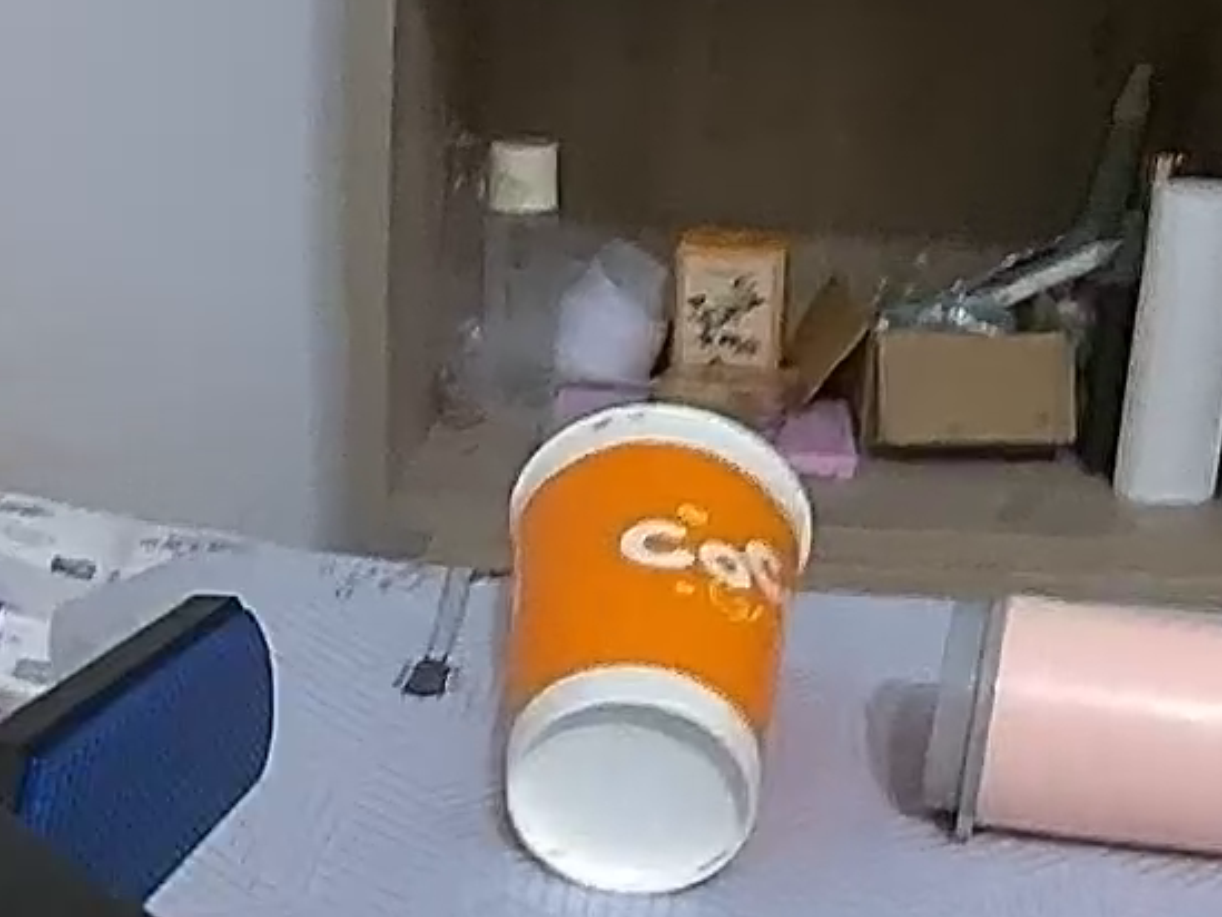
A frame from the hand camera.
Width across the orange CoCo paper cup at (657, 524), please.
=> Roughly 6.7 centimetres.
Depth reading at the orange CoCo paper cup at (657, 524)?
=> Estimated at 42.3 centimetres.
